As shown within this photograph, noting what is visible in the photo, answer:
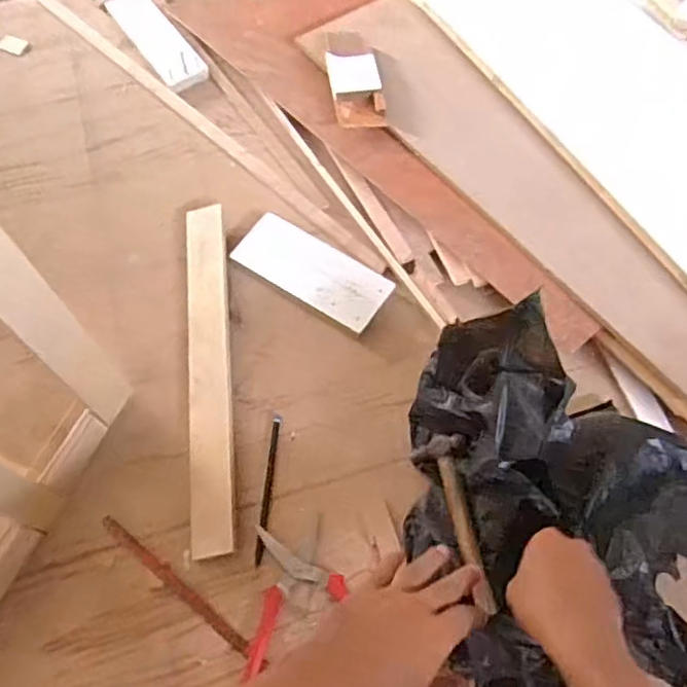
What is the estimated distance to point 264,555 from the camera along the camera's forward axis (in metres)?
0.706

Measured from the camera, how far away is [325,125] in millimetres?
927

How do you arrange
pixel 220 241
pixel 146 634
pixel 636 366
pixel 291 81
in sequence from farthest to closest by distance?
pixel 291 81 → pixel 220 241 → pixel 636 366 → pixel 146 634

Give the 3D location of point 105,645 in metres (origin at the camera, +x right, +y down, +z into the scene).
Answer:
(-0.245, 0.311, 0.681)

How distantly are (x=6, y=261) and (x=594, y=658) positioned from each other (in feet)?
1.697

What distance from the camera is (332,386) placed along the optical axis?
78.7 cm

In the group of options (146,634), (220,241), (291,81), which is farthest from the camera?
(291,81)

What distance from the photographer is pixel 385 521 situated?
71.3cm

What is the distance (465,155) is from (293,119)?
0.820ft

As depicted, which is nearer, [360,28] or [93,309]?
[93,309]

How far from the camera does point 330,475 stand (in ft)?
2.428

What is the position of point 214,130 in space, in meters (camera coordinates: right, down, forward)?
(-0.189, -0.313, 0.970)

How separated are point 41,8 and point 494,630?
1.136m

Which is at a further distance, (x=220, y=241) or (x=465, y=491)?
(x=220, y=241)

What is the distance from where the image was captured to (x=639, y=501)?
62.7 centimetres

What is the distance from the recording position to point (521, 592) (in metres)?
0.538

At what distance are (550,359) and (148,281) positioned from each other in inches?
21.11

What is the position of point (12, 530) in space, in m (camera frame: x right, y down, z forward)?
(-0.340, 0.192, 0.679)

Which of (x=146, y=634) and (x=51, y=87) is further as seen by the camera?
(x=51, y=87)

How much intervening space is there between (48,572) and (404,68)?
78.5cm

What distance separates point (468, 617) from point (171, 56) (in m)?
0.904

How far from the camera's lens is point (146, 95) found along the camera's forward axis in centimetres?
99.7

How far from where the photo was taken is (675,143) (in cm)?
91.8
